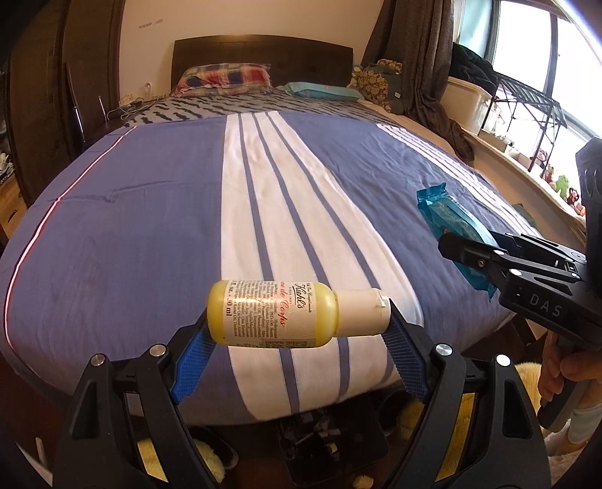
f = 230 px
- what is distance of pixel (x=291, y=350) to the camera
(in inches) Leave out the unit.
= 7.4
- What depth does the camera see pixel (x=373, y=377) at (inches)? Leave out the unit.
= 8.4
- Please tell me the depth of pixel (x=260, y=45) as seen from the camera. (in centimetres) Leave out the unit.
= 130.9
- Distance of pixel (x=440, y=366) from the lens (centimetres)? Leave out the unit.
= 6.3
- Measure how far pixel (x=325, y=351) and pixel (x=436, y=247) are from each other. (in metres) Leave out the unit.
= 0.221
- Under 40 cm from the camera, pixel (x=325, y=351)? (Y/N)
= Y
